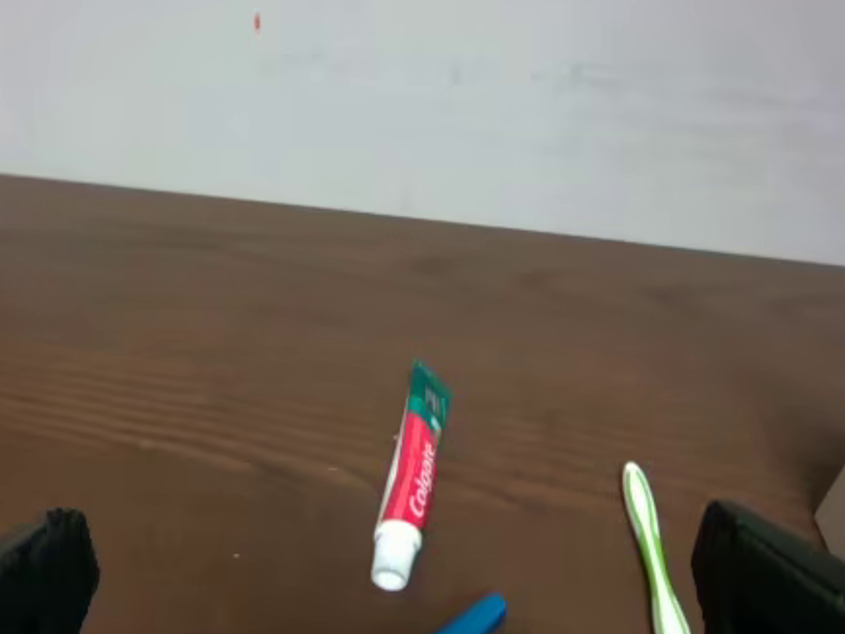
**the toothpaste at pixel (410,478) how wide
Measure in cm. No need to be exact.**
2

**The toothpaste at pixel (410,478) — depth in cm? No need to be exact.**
30

